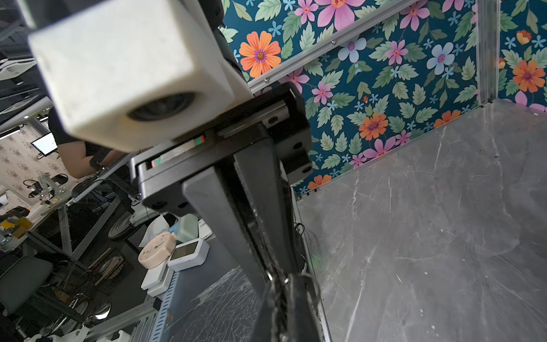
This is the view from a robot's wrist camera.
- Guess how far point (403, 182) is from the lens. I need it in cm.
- Point (403, 182) sits 63.6 cm from the camera.
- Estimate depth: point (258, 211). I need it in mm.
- Point (258, 211) is at a depth of 107 mm.
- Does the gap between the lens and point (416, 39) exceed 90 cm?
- nope
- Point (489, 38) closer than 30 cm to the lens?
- nope
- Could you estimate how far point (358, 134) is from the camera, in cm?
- The z-distance from the camera to point (358, 134) is 78.3 cm.
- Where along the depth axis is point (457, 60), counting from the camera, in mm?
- The camera sees point (457, 60) at a depth of 680 mm.
